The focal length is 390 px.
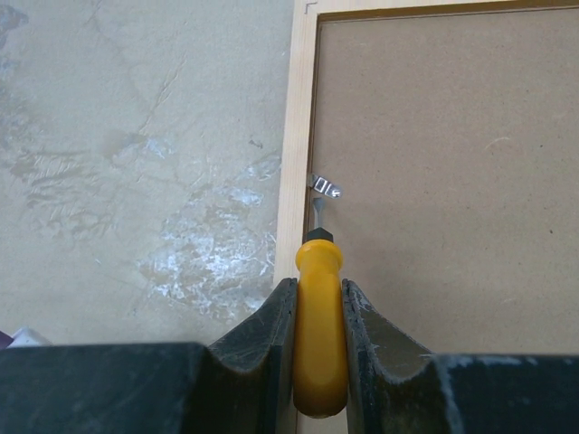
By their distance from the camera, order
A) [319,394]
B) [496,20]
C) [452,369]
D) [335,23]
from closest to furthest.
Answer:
[452,369] → [319,394] → [496,20] → [335,23]

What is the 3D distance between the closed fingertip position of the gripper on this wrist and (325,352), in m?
0.04

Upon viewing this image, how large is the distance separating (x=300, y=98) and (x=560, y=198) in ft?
0.50

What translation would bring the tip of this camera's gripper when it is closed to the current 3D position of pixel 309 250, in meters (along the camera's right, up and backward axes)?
(-0.004, 0.015, -0.005)

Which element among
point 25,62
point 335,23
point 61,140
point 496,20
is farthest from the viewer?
point 25,62

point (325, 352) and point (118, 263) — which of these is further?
point (118, 263)

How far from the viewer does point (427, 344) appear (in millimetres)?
195

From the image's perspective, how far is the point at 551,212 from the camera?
18.8cm

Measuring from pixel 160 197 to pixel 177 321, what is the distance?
0.08m

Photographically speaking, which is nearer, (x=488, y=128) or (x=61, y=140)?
(x=488, y=128)

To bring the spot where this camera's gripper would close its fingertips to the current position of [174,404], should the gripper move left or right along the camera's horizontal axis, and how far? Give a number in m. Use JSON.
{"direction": "left", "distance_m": 0.022}

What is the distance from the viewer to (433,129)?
0.21m

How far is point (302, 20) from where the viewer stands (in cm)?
25.1

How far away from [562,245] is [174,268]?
218 mm

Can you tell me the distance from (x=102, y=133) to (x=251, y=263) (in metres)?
0.14

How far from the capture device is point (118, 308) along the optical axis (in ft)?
0.84

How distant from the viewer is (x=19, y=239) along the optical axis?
0.933 ft

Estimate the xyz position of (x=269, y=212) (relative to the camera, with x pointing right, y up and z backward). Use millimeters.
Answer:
(-12, 3, -238)

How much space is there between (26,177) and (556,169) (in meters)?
0.34

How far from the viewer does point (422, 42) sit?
22.8cm

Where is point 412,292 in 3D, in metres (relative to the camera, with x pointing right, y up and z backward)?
(0.065, -0.040, -0.201)

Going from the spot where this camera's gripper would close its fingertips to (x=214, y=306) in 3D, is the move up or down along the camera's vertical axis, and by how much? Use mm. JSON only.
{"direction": "down", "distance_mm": 25}

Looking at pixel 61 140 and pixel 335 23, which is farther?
pixel 61 140

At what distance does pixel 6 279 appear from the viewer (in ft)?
0.92

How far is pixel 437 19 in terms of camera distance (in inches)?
8.98

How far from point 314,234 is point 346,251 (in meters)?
0.06

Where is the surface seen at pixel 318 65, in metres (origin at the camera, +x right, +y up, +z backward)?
(0.018, 0.093, -0.241)
